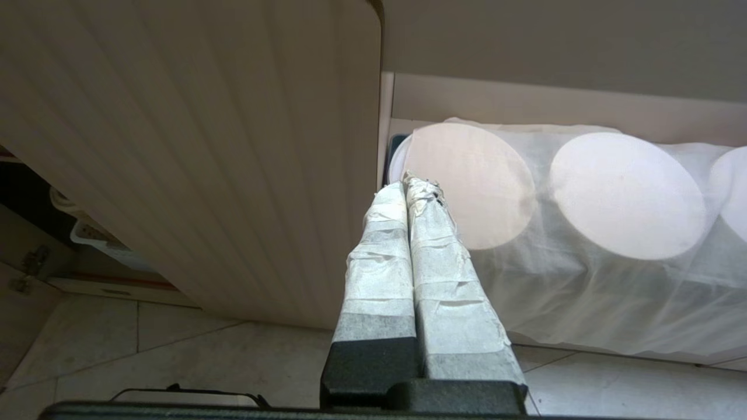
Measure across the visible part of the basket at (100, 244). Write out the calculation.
Actual size ≈ 19.4 cm
Edge pixels: (72, 229), (150, 271)
Size in the image = √((150 - 72)² + (271 - 229)²) = 89 px
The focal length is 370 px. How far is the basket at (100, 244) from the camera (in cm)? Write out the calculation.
Distance from the camera = focal length · actual size / size in the image = 370 · 19.4 / 89 = 80.7 cm
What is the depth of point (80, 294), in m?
0.997
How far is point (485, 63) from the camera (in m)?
0.250
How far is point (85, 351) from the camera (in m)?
0.921
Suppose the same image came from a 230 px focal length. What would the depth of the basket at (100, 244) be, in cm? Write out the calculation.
Distance from the camera = focal length · actual size / size in the image = 230 · 19.4 / 89 = 50.1 cm
